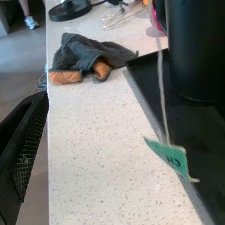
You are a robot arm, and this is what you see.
**Question:** What's the 3D distance the kettle at <211, 23> to point <204, 47> (meters)? Just the number.
**Answer:** 0.034

**Question:** In this picture, how far from the camera is the kettle at <211, 23> (meters)? Just the number.
**Answer:** 0.331

**Question:** closer to camera: the black tray at <221, 179> or point <85, 19>?
**Answer:** black tray at <221, 179>

**Question:** what is distance of point <91, 200> to the camera
[meters] Just the number.
**Answer:** 0.325

**Question:** Taking depth into account, what's the distance between point <111, 199> and the black tray at <221, 179> (meters)? Just the number.
**Answer:** 0.124

